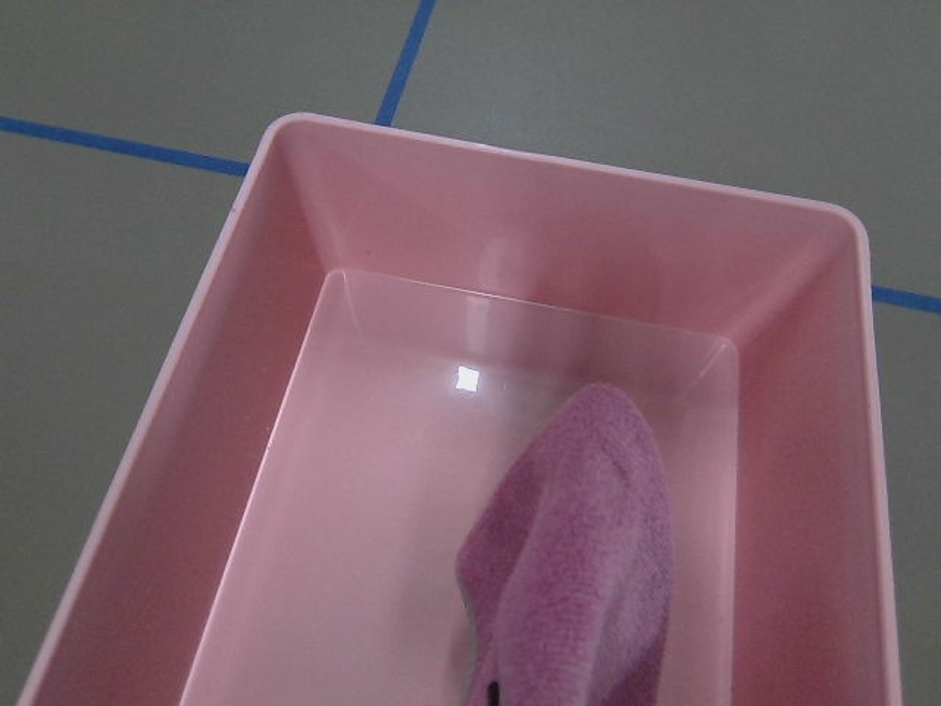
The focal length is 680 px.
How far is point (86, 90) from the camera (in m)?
0.417
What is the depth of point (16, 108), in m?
0.409
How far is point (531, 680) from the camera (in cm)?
14.5
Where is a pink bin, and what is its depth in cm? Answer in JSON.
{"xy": [369, 190], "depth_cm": 30.9}
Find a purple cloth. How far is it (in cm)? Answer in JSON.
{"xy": [580, 543], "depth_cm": 16.6}
